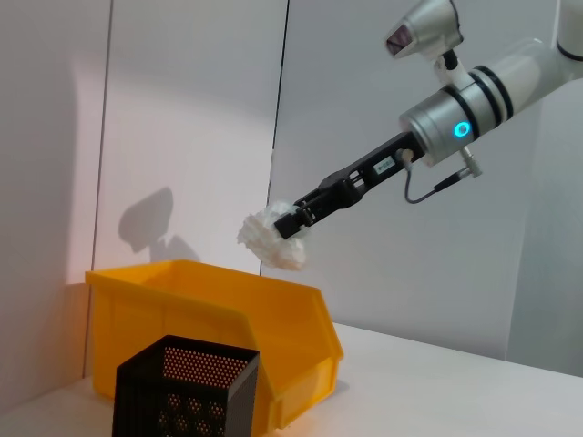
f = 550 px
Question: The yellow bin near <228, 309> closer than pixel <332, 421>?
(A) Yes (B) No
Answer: (A)

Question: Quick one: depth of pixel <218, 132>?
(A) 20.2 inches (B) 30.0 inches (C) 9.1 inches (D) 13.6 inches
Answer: (B)

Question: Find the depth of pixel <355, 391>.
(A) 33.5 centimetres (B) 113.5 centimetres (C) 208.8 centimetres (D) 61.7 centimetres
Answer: (D)

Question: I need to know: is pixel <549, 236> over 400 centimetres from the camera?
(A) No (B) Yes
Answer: (A)

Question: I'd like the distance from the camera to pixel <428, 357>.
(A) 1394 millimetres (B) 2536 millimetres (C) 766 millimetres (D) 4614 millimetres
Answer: (C)

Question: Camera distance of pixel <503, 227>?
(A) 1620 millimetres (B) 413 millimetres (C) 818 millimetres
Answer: (C)

